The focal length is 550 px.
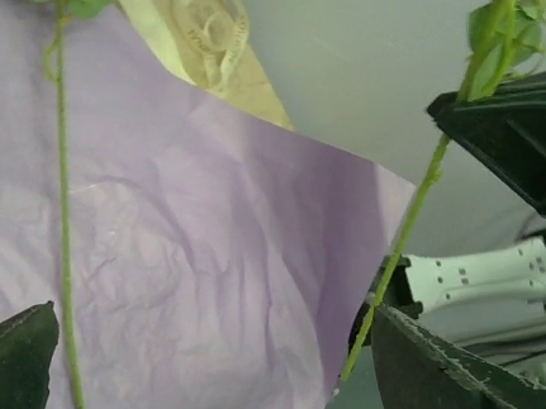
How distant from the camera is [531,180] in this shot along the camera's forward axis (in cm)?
30.6

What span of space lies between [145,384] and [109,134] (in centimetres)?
22.7

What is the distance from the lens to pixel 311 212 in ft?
1.861

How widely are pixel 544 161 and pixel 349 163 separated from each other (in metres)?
0.252

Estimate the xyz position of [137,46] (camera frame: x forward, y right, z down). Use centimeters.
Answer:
(58.0, -14.5, -16.9)

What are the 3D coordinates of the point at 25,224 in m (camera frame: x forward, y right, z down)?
(0.395, -0.185, 0.015)

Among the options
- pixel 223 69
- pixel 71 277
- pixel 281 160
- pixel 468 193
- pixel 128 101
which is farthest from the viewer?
pixel 468 193

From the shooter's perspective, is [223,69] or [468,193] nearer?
[223,69]

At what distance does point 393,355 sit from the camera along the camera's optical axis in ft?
0.417

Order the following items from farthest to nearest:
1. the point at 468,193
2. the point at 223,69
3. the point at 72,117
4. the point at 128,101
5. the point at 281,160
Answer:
1. the point at 468,193
2. the point at 223,69
3. the point at 281,160
4. the point at 128,101
5. the point at 72,117

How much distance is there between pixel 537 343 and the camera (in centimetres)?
78.9

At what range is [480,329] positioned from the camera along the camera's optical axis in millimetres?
844

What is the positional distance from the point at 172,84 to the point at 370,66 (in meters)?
0.307

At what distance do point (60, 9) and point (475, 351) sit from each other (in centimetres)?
73.1

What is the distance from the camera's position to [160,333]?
458mm

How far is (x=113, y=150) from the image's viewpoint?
19.61 inches

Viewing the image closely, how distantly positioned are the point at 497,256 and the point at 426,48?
1.017ft

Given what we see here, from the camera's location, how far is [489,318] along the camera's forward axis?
839 mm

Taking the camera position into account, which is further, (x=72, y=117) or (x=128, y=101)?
(x=128, y=101)

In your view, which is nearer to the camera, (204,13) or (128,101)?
(128,101)

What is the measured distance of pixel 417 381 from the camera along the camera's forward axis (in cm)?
11.1

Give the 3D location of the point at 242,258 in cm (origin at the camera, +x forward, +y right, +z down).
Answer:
(54.7, -3.1, 5.5)

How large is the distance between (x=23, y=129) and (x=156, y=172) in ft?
0.466
